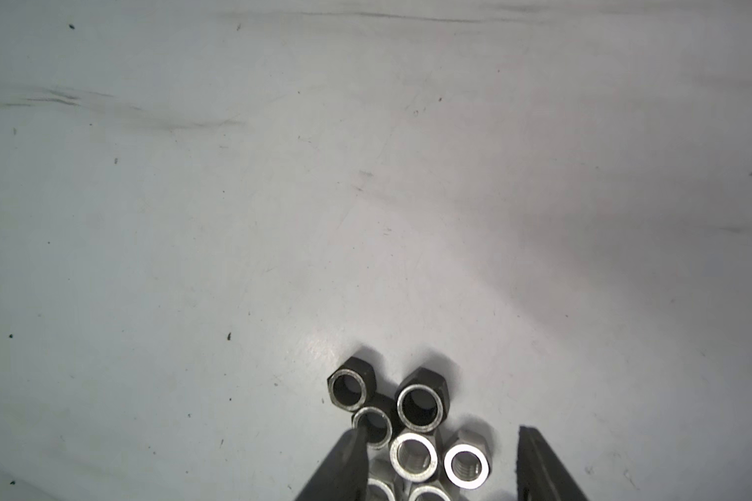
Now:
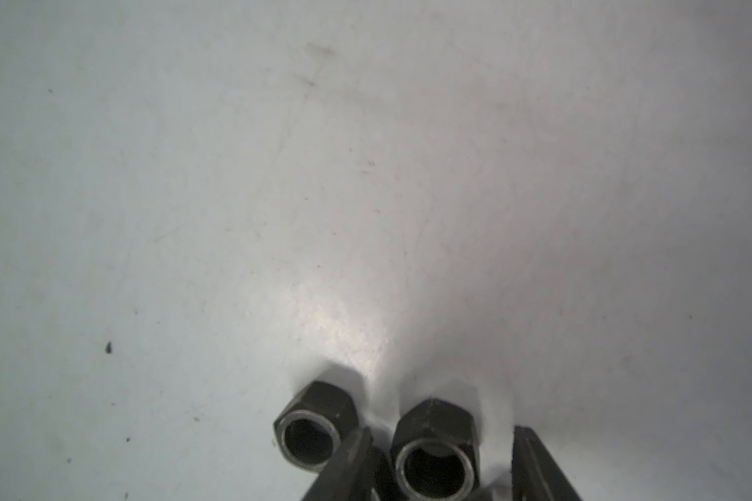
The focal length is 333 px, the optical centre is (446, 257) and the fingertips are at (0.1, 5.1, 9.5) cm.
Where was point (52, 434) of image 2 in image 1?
[182, 396]
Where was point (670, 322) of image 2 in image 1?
[556, 319]
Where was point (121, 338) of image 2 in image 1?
[237, 330]
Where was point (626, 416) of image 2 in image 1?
[538, 379]
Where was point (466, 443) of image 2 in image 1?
[438, 388]
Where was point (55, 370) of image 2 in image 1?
[193, 351]
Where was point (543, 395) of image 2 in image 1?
[487, 366]
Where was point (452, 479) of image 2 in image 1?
[431, 413]
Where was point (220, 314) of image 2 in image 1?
[299, 314]
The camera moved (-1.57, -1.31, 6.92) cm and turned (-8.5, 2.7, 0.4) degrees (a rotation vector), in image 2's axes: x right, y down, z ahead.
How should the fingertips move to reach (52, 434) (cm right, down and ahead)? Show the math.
Same point in image 1: (182, 396)
Lens distortion: small
Corrected for the turn = (182, 396) rotated by (8.5, -2.7, -0.4) degrees = (171, 347)
Parallax in x = 171 - 52 = 119 px
Pixels from centre = 171 - 446 = -275 px
Depth = (focal length * move right - pixels from centre * move ahead) / parallax = (333 * (-1.57) - (-275) * 6.92) / 119 = (-522.81 - (-1903)) / 119 = 1380.19 / 119 = 11.6 cm
Right of the camera: about -13.8 cm
Down from the camera: about 5.8 cm
From the fingertips = (right, down, depth) - fingertips = (-13.8, 5.8, 11.6) - (0.1, 5.1, 9.5) = (-13.9, 0.7, 2.1) cm
If I closed now, would that point be between the fingertips? no
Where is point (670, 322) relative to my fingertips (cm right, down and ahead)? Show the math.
Same point in image 1: (556, 319)
Lens distortion: small
Corrected for the turn = (556, 319) rotated by (8.5, -2.7, -0.4) degrees = (537, 268)
Parallax in x = 537 - 670 = -133 px
Pixels from centre = 537 - 446 = 91 px
Depth = (focal length * move right - pixels from centre * move ahead) / parallax = (333 * (-1.57) - 91 * 6.92) / (-133) = (-522.81 - 629.72) / (-133) = -1152.53 / (-133) = 8.7 cm
Right of the camera = (x - centre x) * depth / focal length = (670 - 446) * 8.7 / 333 = 5.9 cm
Down from the camera = (y - centre y) * depth / focal length = (322 - 257) * 8.7 / 333 = 1.7 cm
From the fingertips = (right, down, depth) - fingertips = (5.9, 1.7, 8.7) - (0.1, 5.1, 9.5) = (5.8, -3.4, -0.8) cm
If I closed now, would that point be between the fingertips? no
